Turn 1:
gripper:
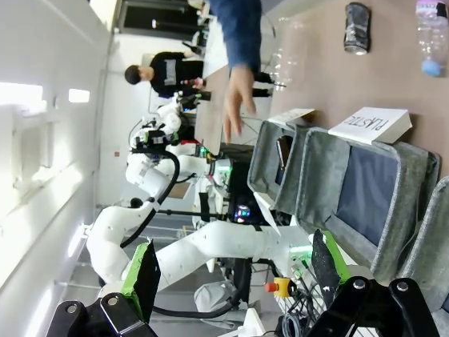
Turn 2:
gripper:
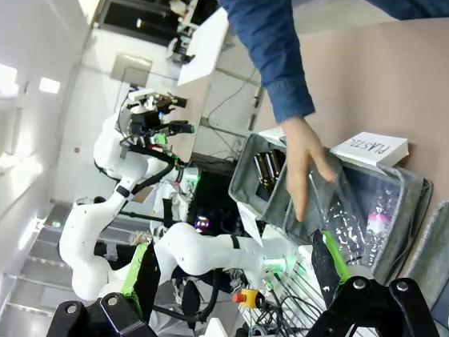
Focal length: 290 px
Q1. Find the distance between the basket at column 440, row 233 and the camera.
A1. 1.1 ft

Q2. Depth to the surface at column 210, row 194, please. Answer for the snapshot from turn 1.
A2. 7.1 ft

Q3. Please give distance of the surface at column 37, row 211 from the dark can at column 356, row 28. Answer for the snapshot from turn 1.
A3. 10.9 ft

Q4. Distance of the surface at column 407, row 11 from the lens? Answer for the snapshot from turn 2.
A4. 1.6 ft

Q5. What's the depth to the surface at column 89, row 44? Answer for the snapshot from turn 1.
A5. 13.9 ft

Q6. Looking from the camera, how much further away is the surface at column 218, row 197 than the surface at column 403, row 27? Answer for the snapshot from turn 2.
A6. 5.7 ft

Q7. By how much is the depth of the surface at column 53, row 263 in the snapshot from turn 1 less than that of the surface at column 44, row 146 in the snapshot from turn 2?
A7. 3.3 ft

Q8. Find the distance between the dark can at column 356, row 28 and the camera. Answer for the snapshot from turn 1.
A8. 1.7 ft

